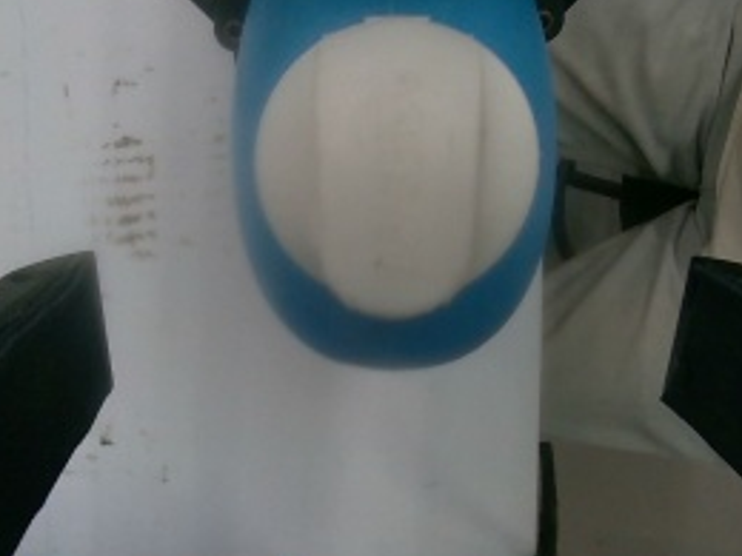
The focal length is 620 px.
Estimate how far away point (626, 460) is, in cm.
94.5
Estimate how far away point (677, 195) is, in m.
0.55
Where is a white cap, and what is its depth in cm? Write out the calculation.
Location: (398, 141)
Endpoints: (296, 261), (497, 59)
Apparent size = √((497 - 296)² + (261 - 59)²) = 285 px
Physical size ≈ 3.3 cm
Distance = focal length × physical size / apparent size = 620 × 3.3 / 285 = 7.2 cm
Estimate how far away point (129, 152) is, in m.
0.36
